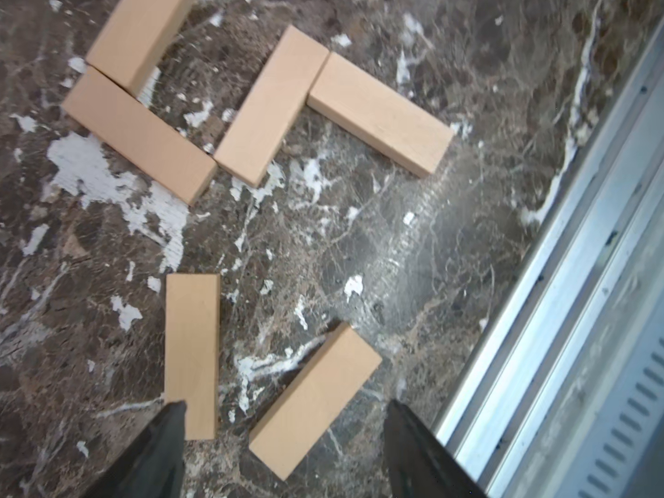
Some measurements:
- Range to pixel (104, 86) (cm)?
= 15.8
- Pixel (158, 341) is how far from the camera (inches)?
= 7.0
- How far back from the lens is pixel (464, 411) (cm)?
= 22.1
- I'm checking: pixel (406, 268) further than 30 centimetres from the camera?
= nope
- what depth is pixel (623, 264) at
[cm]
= 23.8
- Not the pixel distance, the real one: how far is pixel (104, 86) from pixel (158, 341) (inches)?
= 5.6
